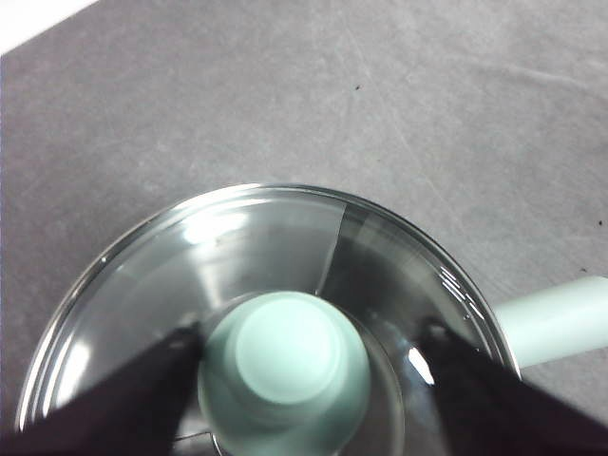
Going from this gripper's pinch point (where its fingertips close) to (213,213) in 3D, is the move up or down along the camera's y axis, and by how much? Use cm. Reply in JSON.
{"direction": "up", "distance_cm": 3.6}

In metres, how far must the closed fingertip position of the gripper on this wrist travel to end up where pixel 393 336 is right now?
0.063

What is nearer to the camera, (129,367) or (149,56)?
(129,367)

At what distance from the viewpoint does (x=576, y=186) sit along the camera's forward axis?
0.376m

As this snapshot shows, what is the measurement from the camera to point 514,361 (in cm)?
14.9

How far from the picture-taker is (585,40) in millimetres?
482

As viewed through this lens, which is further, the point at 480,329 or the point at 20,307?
the point at 20,307

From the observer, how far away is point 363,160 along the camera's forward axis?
37.3cm

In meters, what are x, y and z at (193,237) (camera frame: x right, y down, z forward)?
(-0.047, 0.003, 0.173)

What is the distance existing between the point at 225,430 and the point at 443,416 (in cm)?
5.6

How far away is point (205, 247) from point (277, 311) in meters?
0.077

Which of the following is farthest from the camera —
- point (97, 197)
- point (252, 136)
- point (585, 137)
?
point (585, 137)

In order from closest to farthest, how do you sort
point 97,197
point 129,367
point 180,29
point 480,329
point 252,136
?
point 129,367
point 480,329
point 97,197
point 252,136
point 180,29

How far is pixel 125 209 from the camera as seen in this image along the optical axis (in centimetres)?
33.0

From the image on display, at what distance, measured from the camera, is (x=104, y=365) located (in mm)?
151

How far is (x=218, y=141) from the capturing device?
1.214 feet

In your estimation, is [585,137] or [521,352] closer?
[521,352]

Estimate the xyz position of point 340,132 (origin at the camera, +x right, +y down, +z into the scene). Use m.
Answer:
(0.026, -0.086, 0.386)

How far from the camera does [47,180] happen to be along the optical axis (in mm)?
338

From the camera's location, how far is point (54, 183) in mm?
337

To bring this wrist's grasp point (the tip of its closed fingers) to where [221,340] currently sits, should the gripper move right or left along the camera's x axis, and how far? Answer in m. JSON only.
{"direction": "left", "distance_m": 0.024}

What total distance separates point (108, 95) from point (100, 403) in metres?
0.369

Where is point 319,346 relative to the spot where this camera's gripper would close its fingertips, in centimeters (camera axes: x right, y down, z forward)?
(0.1, 0.0, -1.5)

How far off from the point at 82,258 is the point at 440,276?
0.254m

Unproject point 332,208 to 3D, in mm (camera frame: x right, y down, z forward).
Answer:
(9, -9, 184)

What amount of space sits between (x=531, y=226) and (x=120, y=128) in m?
0.352

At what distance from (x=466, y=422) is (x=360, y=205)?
104 mm
